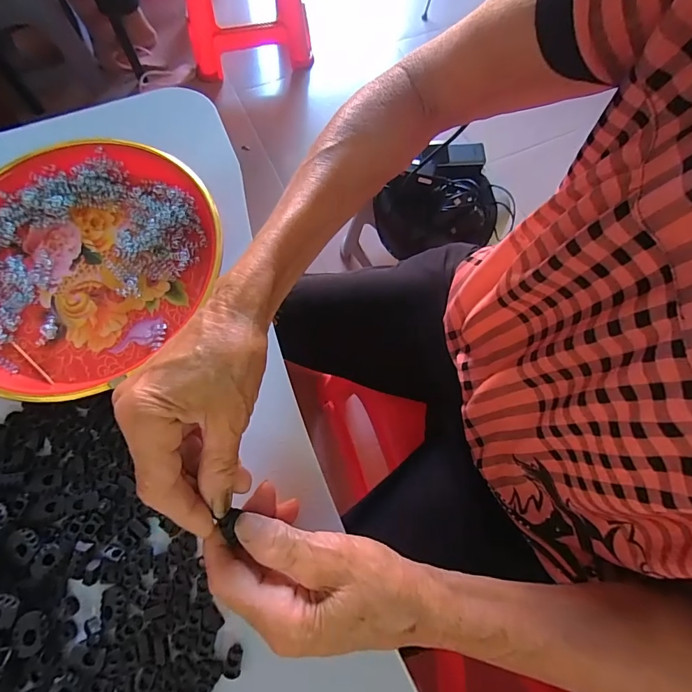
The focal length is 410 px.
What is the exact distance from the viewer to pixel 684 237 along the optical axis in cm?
18.8

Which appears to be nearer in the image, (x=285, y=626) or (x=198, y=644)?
(x=285, y=626)

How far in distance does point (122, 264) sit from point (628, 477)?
1.239ft

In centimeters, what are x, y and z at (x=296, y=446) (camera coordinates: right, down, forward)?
(-3.7, 7.0, 30.0)

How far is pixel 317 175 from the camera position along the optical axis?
0.256 metres

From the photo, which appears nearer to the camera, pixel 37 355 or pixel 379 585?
pixel 379 585

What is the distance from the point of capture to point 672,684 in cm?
25.9

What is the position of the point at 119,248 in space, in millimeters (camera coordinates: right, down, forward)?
(-192, -83, 328)

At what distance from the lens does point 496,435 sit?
36.6 centimetres

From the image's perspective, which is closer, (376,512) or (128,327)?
(128,327)

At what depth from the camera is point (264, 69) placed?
136.0cm

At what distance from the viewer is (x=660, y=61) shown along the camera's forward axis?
18.4cm

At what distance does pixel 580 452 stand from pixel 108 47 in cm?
188.9

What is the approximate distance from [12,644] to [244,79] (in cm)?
160.0

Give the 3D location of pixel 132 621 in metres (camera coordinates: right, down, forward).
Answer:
(-0.132, 0.167, 0.261)

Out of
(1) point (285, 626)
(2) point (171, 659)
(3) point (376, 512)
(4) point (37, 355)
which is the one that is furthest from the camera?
(3) point (376, 512)

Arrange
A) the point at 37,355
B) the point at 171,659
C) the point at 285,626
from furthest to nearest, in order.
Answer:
the point at 37,355 → the point at 171,659 → the point at 285,626

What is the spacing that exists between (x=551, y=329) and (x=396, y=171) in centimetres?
16.0

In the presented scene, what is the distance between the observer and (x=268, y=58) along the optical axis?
1.325 meters

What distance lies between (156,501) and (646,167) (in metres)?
0.292

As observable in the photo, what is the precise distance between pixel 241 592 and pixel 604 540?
25.9cm

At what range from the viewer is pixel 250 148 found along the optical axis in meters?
1.274

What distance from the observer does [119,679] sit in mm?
253
